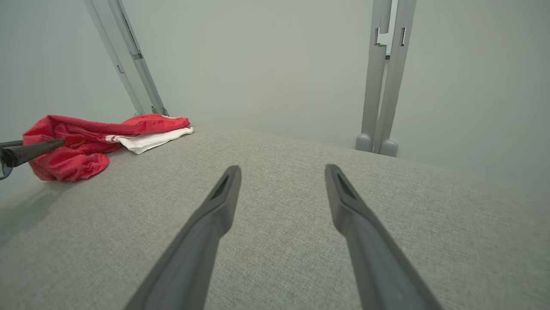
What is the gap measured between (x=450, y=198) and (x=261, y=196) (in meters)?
0.20

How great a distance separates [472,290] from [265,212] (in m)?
0.17

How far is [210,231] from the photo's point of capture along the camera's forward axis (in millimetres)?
76

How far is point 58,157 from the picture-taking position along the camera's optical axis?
31.8cm

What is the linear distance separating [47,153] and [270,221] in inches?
13.82

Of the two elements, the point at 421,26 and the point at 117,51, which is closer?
the point at 421,26

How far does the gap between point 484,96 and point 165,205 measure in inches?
23.36

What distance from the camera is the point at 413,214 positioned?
206mm

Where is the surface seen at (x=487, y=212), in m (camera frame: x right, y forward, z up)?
(0.206, 0.199, -0.057)

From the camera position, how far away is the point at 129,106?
98.4 centimetres

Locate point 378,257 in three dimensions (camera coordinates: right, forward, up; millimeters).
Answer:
(31, 63, -31)

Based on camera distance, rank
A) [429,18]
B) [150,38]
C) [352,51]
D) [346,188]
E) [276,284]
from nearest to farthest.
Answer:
[346,188]
[276,284]
[429,18]
[352,51]
[150,38]

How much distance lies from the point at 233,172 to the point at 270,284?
0.11 meters

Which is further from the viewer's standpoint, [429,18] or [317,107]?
[317,107]

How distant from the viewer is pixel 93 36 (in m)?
0.81

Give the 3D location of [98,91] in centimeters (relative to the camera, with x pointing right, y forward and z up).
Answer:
(-74.3, 86.9, 26.0)

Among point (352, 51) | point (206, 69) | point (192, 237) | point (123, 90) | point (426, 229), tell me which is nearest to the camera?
point (192, 237)

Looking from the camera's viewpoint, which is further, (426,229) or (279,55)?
(279,55)

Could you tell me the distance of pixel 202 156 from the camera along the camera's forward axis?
0.35 metres

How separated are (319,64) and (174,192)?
476 millimetres

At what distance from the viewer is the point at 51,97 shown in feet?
2.44

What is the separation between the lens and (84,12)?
0.77m

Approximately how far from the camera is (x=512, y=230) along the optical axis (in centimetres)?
18.0
